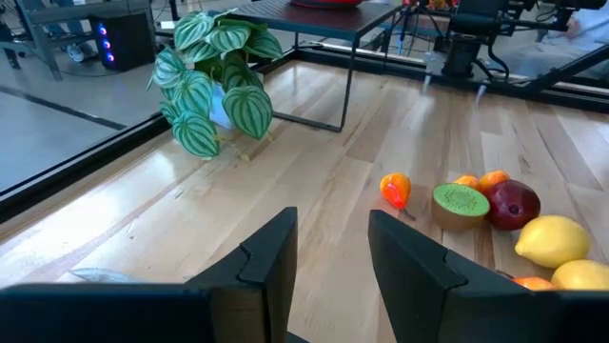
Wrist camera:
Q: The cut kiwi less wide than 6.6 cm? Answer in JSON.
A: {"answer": true}
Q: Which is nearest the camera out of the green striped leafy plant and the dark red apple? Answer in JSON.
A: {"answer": "dark red apple"}
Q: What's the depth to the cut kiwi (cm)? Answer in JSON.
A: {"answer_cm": 28.1}
